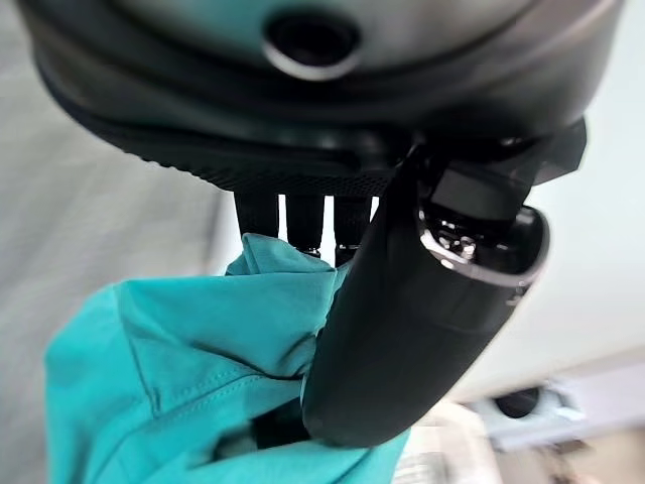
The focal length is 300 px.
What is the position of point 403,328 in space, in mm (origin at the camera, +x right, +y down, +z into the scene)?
(16, 18, 73)

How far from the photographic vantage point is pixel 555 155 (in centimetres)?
7.0

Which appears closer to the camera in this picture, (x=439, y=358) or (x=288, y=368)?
(x=439, y=358)

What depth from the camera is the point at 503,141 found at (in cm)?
6.2

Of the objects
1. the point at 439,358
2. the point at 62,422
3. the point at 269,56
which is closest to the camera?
the point at 269,56

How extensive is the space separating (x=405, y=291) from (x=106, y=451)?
112 mm

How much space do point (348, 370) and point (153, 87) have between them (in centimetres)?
7.9

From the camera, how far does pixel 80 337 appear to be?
0.373 ft

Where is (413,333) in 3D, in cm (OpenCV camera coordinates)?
(1.8, 1.9, 7.2)

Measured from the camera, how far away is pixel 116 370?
11.0 cm

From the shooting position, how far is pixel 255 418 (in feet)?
0.356

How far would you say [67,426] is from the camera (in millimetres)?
103

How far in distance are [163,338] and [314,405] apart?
64 mm

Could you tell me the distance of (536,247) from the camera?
0.068m

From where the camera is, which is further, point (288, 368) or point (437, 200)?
point (288, 368)

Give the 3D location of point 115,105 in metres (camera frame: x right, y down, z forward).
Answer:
(-0.041, -0.028, 0.057)

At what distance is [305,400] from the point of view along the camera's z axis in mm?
104

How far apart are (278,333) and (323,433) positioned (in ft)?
0.122

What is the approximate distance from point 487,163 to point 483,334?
0.127 ft

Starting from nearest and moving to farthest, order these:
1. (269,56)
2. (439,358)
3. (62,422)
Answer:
(269,56) → (439,358) → (62,422)

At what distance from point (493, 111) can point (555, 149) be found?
0.082ft

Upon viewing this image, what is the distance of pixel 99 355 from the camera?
11.1 cm
